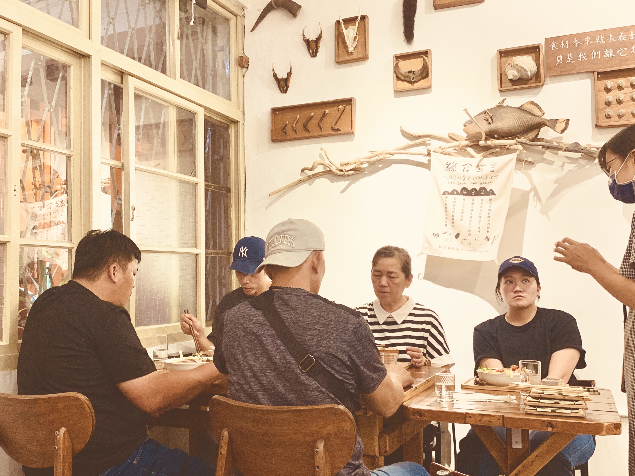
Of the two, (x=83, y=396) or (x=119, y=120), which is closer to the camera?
(x=83, y=396)

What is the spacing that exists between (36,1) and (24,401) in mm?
1801

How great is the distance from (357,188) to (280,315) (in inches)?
94.7

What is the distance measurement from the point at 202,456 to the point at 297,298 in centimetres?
197

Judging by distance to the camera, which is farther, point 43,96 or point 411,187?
point 411,187

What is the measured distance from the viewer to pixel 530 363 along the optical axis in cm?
235

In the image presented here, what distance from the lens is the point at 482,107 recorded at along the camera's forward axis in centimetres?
372

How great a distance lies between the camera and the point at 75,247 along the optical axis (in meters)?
2.78

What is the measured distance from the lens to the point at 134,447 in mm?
1998

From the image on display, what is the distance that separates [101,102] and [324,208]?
5.21 feet

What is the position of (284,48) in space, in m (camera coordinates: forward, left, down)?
(4.19, 0.23, -1.27)

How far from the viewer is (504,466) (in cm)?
214

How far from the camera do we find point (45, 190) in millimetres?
2638

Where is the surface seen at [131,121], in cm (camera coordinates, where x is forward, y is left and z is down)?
(311, 95, -59)

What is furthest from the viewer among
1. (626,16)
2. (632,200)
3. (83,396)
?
(626,16)

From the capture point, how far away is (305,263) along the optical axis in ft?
5.79

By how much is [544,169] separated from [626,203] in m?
1.17

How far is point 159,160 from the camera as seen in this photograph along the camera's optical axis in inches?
134

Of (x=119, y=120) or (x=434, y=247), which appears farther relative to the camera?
(x=434, y=247)

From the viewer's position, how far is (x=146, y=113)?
10.9 ft

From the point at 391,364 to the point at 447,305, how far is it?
54.0 inches

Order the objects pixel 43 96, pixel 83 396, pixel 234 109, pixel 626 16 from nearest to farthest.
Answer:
1. pixel 83 396
2. pixel 43 96
3. pixel 626 16
4. pixel 234 109

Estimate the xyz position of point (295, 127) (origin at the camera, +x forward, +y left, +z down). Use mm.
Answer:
(4096, 148, -723)
